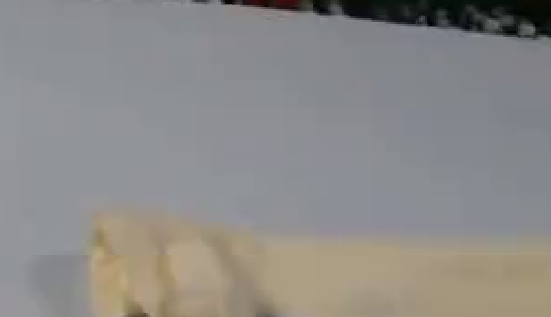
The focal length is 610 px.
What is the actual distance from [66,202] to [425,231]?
18.5 centimetres

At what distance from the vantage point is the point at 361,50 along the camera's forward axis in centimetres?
56.1

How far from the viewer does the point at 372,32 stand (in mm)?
609

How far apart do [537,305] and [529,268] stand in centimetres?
2.4

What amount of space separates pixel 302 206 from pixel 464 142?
0.16m

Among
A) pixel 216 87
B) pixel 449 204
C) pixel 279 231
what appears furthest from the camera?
pixel 216 87

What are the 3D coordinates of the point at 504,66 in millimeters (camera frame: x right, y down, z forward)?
(199, -80, 586)

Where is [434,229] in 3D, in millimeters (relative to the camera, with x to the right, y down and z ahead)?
(81, 38, 334)

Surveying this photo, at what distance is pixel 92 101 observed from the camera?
386mm

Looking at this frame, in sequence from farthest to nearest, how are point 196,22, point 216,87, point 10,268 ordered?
point 196,22
point 216,87
point 10,268

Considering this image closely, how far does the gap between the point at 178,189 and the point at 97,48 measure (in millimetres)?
199

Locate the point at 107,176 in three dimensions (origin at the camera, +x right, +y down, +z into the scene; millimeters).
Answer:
(-90, 10, 315)

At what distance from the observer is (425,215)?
0.34 metres

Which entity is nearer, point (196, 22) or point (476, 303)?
point (476, 303)

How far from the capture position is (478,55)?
23.64 inches

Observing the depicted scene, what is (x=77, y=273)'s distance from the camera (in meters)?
0.25

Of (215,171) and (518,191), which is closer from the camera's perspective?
(215,171)

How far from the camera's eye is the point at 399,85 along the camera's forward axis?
0.50 m

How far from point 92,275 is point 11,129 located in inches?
5.57

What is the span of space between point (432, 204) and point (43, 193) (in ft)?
0.70

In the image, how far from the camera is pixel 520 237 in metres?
0.34

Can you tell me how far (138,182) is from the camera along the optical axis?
12.49 inches

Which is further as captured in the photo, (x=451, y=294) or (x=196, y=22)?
(x=196, y=22)
